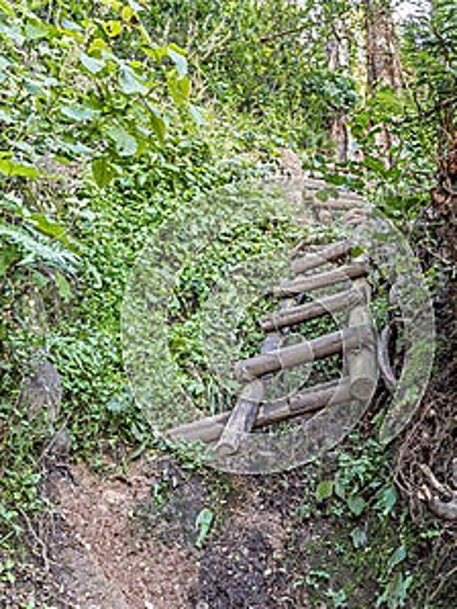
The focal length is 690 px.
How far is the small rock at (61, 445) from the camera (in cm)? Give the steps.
Opposite edges: (64, 426), (57, 461)
True span ≈ 12.4 cm
Apparent span = √((64 - 57)² + (461 - 426)²) = 36 px
Depth = focal length · true span / apparent span = 690 · 12.4 / 36 = 237.7 cm
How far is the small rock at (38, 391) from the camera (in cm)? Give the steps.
Opposite edges: (45, 358), (37, 417)
True span ≈ 20.3 cm
Apparent span = √((45 - 37)² + (417 - 358)²) = 60 px
Depth = focal length · true span / apparent span = 690 · 20.3 / 60 = 233.4 cm
